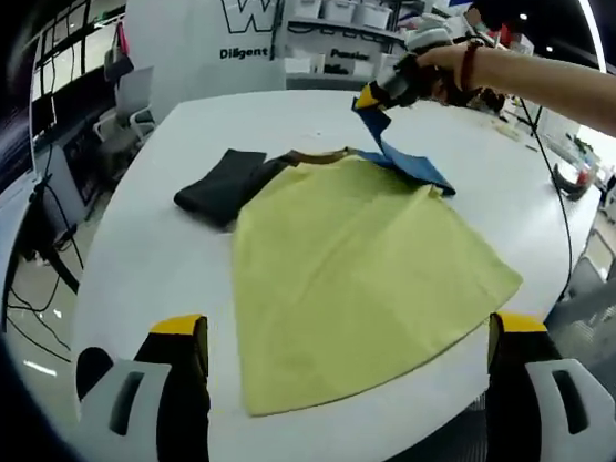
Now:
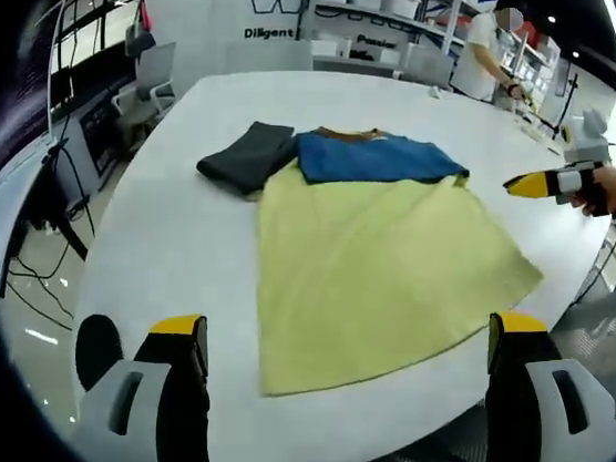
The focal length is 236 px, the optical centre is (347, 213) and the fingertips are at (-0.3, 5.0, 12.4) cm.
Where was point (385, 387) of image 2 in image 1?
[365, 403]
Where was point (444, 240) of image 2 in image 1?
[419, 254]
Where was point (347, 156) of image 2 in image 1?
[318, 179]
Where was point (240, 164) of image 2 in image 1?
[215, 194]
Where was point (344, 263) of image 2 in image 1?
[320, 283]
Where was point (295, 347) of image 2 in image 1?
[275, 368]
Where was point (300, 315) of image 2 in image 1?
[280, 336]
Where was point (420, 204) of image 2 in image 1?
[394, 219]
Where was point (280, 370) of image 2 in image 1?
[262, 391]
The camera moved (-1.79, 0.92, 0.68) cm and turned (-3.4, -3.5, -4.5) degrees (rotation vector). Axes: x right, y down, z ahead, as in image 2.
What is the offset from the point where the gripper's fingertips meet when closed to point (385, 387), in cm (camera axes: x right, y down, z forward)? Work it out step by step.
In image 1: (365, 403)
Lens distortion: too large to triangulate
Depth ~ 15.1 cm
Right of the camera ~ 3.0 cm
Down from the camera ~ 14.1 cm
Offset = (right, down, depth) - fingertips = (3.0, 14.1, 15.1) - (-0.3, 5.0, 12.4) = (3.3, 9.1, 2.7) cm
Between the fingers? no
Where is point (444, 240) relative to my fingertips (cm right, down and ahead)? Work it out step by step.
In image 1: (419, 254)
Lens distortion: too large to triangulate
Depth ~ 27.9 cm
Right of the camera ~ 12.3 cm
Down from the camera ~ 3.5 cm
Offset = (right, down, depth) - fingertips = (12.3, 3.5, 27.9) - (-0.3, 5.0, 12.4) = (12.6, -1.5, 15.5) cm
Between the fingers? no
